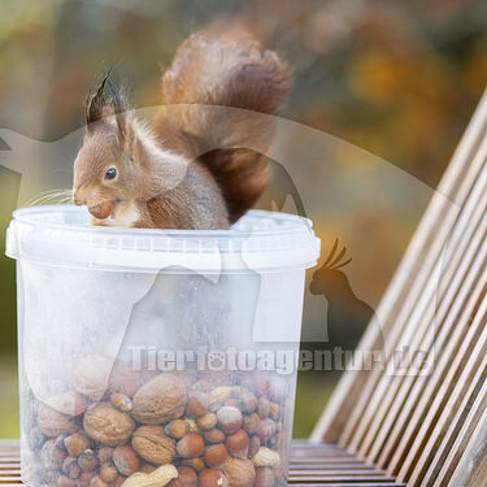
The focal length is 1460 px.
What distance separates the walnut @ [160, 400] from the camera in inches? No need to be exact. Don't use digits.
Forty-one inches

What is the distance between the camera and the peanut @ [148, 481] in inches? No need to be exact. Don't use digits.
Forty-two inches

Tell me how far into the scene the translucent plastic container @ [157, 355] sits, measured from the camera. [inches] No need to be exact. Don't use digits.
Forty-one inches

Width of the walnut @ [160, 400] greater than 0.7 inches?
Yep

